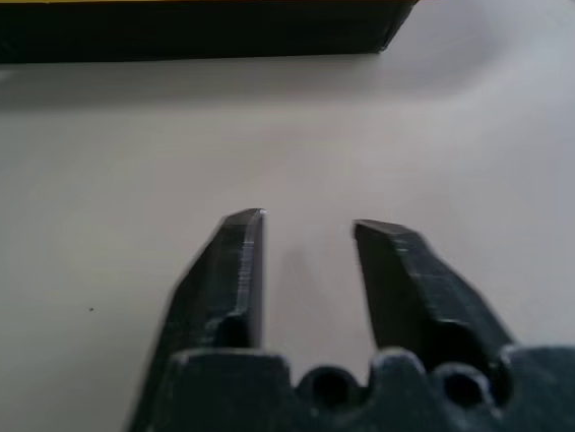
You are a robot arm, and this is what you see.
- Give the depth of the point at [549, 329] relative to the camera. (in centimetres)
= 11.2
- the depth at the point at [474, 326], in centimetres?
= 6.3
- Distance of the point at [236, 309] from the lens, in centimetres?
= 6.2
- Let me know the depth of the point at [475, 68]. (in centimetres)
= 17.1
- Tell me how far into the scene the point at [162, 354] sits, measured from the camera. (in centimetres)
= 6.0
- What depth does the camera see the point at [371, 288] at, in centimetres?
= 8.7
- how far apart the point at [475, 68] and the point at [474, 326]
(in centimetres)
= 14.5
